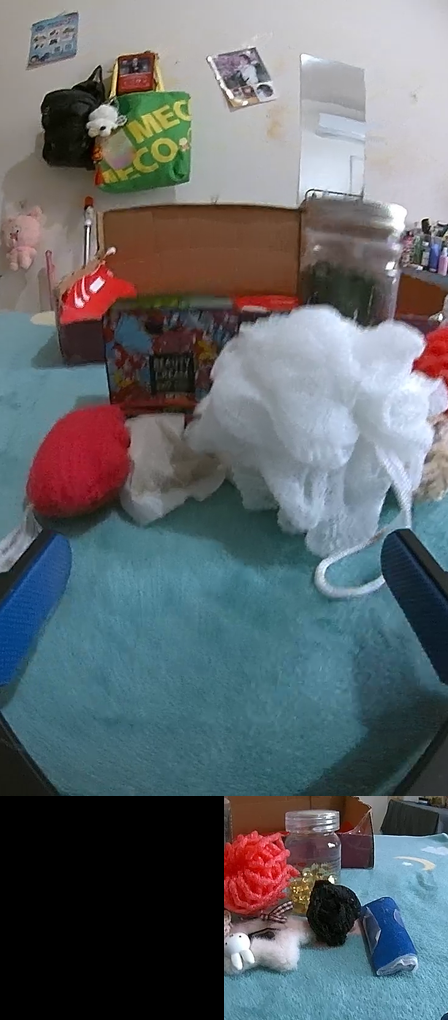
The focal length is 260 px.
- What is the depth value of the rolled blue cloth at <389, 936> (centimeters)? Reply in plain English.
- Around 15.3 centimeters.
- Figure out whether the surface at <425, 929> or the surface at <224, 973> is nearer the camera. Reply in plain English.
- the surface at <224, 973>
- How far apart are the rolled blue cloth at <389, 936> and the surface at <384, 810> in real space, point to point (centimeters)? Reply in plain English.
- Looks like 143.8 centimeters.
